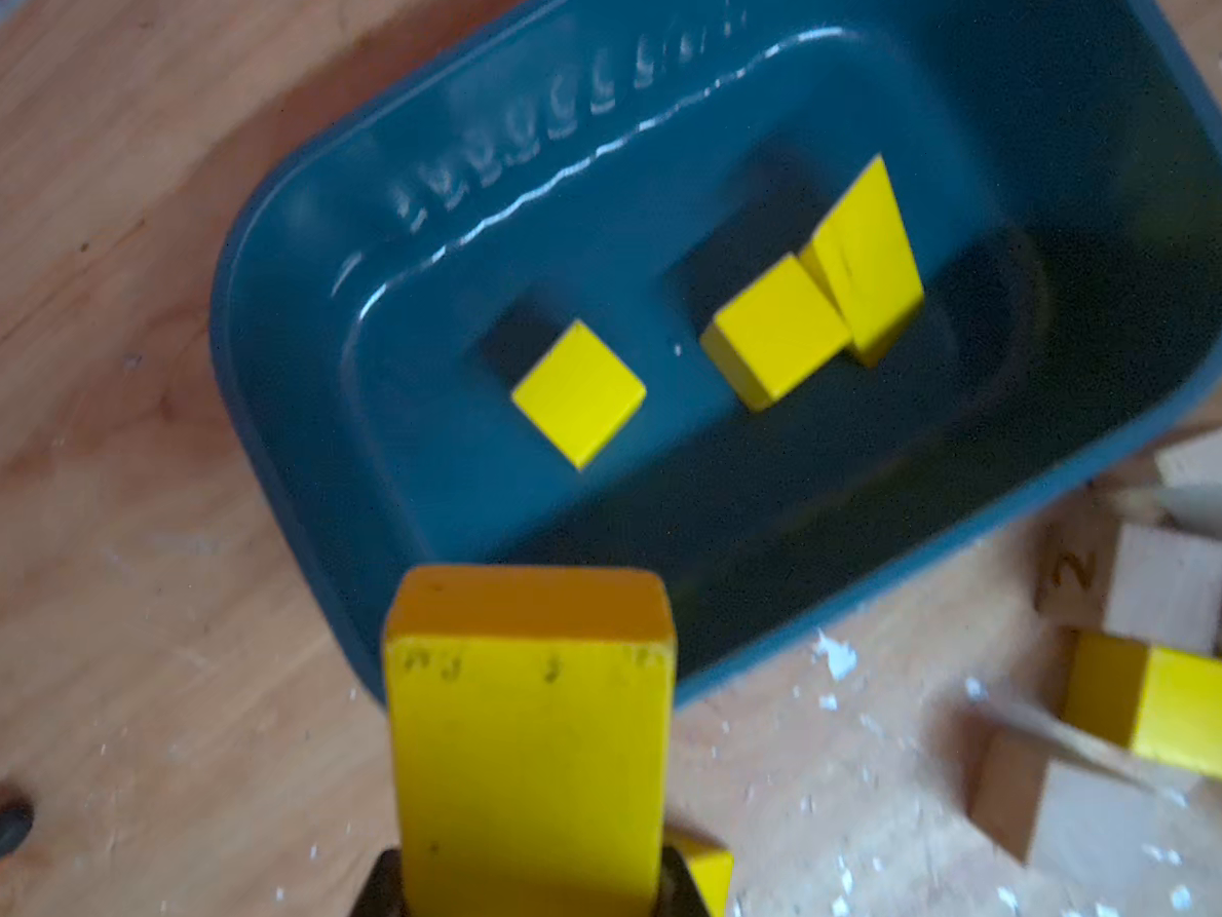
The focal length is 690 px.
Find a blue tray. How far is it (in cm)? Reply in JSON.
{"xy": [1129, 103], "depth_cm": 18.1}
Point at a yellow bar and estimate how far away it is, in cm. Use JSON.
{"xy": [530, 740], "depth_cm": 6.9}
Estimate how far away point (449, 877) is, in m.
0.075
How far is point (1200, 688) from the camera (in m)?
0.191
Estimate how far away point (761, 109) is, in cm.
23.3
